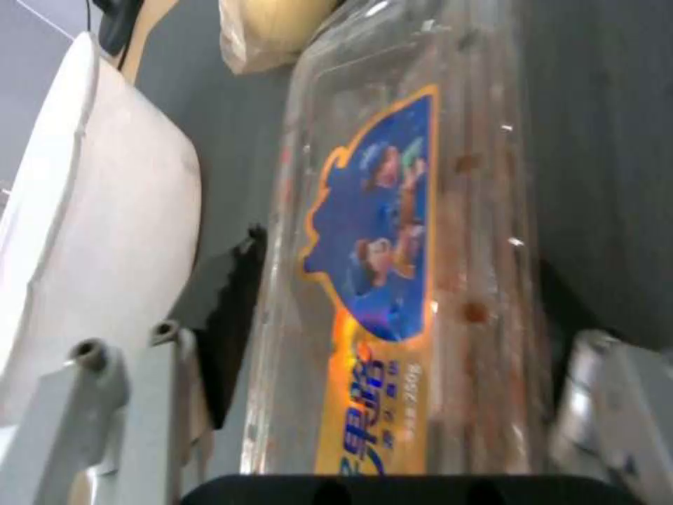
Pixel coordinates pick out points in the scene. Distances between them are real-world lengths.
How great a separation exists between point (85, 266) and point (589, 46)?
260 millimetres

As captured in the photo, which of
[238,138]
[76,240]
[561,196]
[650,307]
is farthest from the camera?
[238,138]

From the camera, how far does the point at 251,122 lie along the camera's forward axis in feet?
0.863

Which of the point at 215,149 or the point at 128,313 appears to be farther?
the point at 215,149

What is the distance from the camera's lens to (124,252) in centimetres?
21.6

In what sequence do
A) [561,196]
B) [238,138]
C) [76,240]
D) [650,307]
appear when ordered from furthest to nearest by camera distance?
[238,138], [76,240], [561,196], [650,307]

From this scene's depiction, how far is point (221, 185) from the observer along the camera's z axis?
273 millimetres

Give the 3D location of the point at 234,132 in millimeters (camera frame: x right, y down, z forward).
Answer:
(-83, -73, 276)

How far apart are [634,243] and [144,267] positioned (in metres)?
0.253

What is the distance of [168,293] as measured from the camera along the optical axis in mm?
245

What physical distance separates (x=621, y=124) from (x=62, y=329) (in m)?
0.278

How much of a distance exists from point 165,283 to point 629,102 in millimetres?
261

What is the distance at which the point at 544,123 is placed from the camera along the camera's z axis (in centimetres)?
13.0

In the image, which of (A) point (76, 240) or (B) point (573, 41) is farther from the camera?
(A) point (76, 240)

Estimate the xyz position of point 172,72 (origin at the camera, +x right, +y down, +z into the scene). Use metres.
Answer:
(-0.191, -0.157, 0.396)

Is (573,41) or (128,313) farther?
(128,313)

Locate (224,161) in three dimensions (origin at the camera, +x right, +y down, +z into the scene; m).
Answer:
(-0.091, -0.056, 0.277)

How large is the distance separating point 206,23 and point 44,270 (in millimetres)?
262

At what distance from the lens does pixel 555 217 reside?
122 mm

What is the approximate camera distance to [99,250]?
0.203m

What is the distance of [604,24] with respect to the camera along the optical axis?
124 mm

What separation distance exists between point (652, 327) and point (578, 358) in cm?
3.4

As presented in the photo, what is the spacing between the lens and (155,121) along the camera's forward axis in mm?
262
